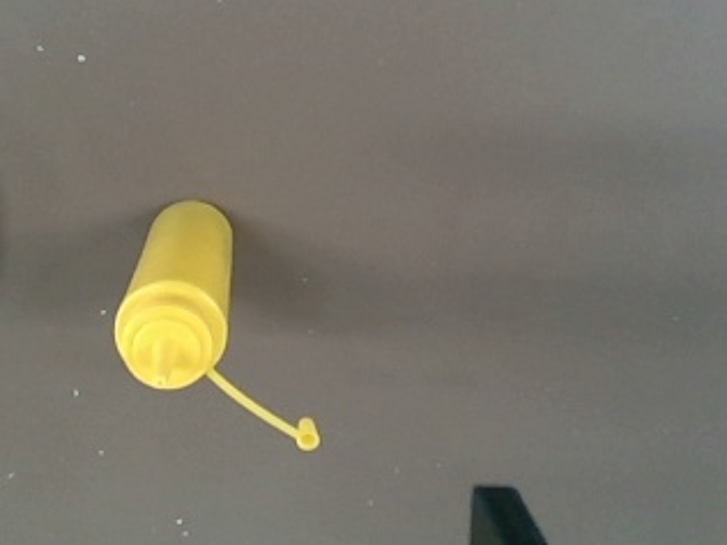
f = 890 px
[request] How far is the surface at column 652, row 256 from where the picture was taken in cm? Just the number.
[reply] 53
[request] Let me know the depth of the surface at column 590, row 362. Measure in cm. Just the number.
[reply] 55
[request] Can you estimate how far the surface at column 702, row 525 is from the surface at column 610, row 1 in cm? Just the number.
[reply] 34
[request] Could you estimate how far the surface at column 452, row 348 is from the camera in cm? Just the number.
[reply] 54
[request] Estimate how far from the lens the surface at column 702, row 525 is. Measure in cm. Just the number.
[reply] 60
